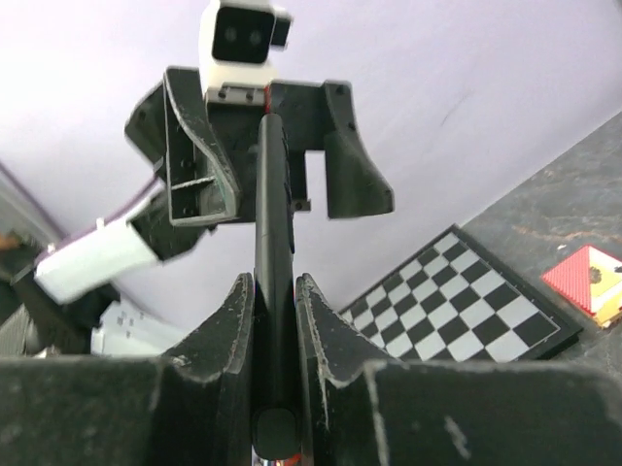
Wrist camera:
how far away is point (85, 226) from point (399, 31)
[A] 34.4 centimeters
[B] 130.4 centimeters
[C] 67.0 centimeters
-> C
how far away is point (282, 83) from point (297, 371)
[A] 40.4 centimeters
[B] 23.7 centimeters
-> B
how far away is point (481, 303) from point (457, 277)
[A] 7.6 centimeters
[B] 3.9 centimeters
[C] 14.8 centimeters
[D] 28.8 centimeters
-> A
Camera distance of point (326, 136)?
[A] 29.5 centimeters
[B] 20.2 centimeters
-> A
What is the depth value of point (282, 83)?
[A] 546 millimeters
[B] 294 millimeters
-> B
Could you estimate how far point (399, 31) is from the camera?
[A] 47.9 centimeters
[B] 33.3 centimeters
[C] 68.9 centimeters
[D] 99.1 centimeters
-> C
